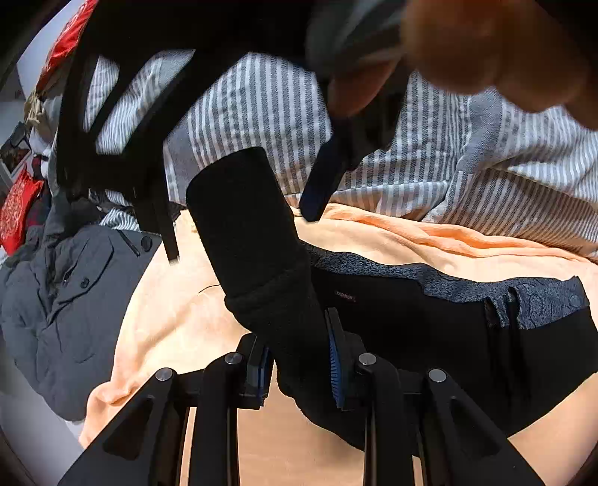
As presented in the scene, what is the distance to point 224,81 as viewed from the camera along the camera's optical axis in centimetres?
22.2

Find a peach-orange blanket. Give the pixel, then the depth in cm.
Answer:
(430, 243), 27.0 cm

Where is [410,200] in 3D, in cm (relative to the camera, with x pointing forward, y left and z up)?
(26.1, -13.7, 6.7)

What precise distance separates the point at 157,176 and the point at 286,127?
0.665ft

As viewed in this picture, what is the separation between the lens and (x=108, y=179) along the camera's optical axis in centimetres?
6.1

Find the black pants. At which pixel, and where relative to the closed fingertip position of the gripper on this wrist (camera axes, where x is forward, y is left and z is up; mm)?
[430,318], offset (71, -132, -30)

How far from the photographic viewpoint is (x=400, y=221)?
0.27m

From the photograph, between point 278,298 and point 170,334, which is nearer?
point 278,298

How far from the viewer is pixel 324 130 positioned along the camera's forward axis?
0.758 ft

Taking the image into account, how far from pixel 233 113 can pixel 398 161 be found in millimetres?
208

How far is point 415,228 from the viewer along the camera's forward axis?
0.880 ft

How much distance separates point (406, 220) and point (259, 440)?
0.30m

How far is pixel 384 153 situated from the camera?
232 mm

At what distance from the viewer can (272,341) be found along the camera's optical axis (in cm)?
9.7

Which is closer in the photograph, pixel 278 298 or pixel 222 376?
pixel 222 376

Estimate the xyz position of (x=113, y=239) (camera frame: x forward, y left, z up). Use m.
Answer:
(0.335, 0.359, 0.028)

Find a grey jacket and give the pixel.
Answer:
(67, 299)

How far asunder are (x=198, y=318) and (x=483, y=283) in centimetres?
35.0

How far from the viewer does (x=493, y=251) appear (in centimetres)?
25.7

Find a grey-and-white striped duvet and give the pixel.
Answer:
(505, 168)

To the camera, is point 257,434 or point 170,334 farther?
point 170,334
